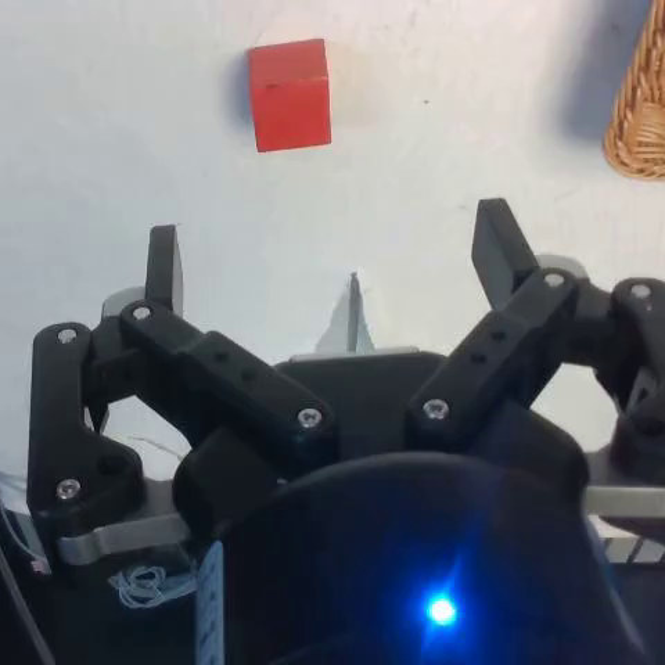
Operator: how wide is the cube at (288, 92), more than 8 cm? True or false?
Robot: False
